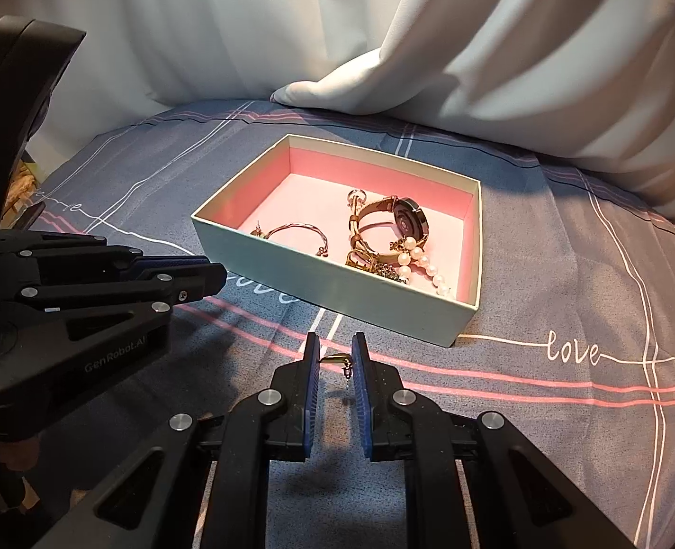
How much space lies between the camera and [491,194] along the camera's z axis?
294mm

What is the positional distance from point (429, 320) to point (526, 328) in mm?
90

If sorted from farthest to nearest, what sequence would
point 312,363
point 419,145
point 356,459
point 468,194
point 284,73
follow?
point 284,73
point 419,145
point 468,194
point 356,459
point 312,363

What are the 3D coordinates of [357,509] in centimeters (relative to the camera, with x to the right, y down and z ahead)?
(1.1, 12.2, 11.5)

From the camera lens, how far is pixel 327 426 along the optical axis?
0.151 metres

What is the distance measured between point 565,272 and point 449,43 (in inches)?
10.35

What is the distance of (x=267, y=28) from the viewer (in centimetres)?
32.8

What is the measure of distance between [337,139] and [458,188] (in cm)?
19.1

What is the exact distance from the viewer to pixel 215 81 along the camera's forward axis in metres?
0.460

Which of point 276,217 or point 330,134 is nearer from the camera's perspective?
point 276,217

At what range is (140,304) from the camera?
8.6 centimetres

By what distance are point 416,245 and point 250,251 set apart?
12.4 cm

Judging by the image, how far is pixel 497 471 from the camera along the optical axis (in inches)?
1.80

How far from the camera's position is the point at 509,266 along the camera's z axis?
227 mm

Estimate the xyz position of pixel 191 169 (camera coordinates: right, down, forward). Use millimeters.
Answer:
(-194, -138, 336)

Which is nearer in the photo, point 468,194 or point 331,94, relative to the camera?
point 468,194

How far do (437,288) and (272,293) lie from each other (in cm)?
12.5

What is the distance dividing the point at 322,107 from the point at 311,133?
0.057 metres

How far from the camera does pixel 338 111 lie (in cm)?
39.8

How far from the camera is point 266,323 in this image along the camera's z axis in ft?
0.638

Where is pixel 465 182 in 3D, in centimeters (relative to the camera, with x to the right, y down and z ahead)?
(12.0, -8.5, 24.4)

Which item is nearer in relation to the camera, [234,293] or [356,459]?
[356,459]

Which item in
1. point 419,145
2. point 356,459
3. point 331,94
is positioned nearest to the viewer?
point 356,459
